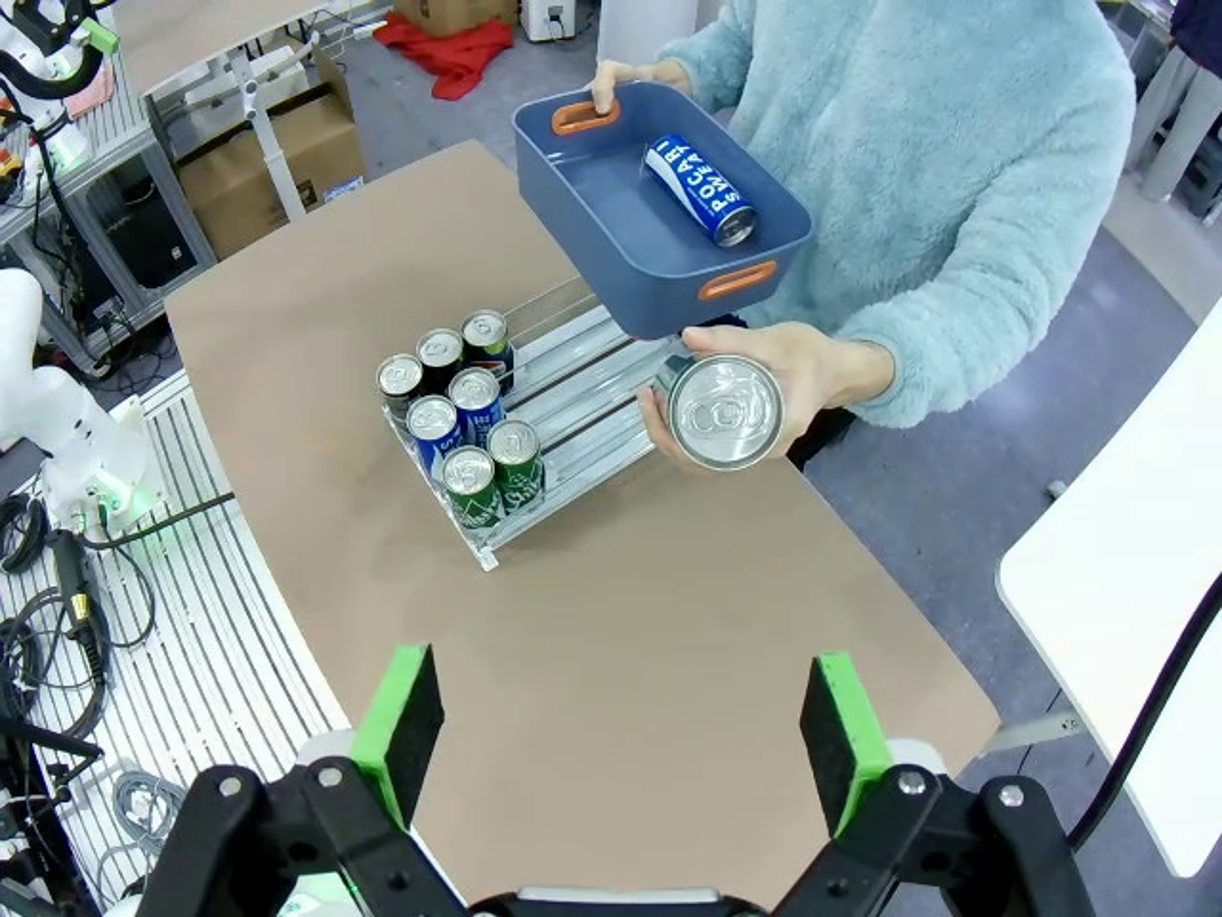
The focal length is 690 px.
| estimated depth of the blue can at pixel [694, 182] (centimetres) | 64 |
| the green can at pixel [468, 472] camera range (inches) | 26 |
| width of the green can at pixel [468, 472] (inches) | 2 |
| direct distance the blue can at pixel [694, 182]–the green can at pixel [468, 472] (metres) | 0.36 |
